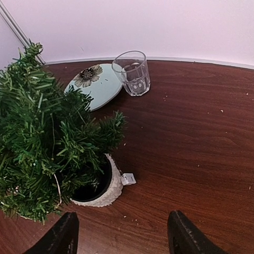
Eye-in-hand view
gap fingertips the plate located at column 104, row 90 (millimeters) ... 430
